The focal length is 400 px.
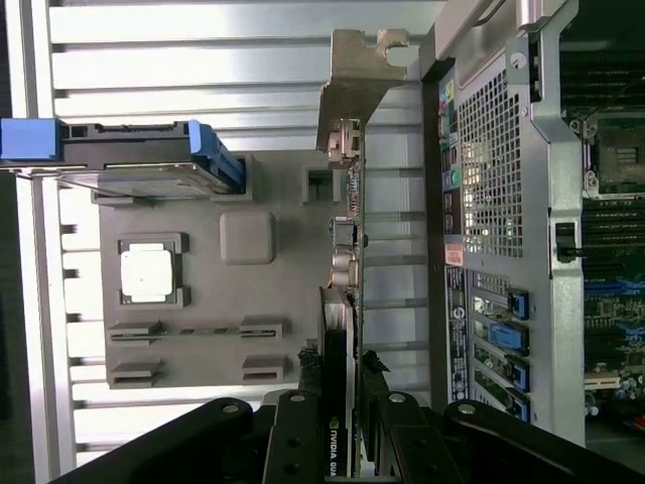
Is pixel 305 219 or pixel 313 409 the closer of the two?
pixel 313 409

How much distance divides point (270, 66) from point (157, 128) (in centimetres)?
18.8

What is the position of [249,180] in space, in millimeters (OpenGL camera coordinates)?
(-57, 52, -314)

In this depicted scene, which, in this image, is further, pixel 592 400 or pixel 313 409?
pixel 592 400

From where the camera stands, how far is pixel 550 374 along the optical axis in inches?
7.85

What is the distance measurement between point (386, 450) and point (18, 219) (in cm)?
40.1

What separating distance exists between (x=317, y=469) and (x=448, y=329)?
30.0cm

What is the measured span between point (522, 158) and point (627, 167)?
206mm

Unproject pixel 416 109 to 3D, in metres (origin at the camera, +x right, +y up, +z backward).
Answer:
(0.087, 0.125, -0.361)

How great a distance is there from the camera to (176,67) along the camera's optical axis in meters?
0.353

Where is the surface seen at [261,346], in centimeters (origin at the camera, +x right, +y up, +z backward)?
(-5.4, -8.9, -35.4)

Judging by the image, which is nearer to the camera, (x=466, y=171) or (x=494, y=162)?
(x=494, y=162)

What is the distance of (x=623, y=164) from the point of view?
34.6 cm

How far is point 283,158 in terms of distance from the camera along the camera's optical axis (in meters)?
0.353

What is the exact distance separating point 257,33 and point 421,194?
0.679ft

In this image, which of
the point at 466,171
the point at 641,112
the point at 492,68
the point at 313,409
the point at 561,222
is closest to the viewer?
the point at 313,409

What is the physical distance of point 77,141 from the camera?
199mm

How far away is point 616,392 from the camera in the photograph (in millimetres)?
349

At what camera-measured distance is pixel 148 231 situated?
13.61 inches

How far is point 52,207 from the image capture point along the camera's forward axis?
0.352 meters

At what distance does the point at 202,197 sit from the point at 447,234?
0.210m

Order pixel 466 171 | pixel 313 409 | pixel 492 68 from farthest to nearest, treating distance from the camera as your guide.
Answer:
pixel 466 171 → pixel 492 68 → pixel 313 409

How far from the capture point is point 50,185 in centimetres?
35.1
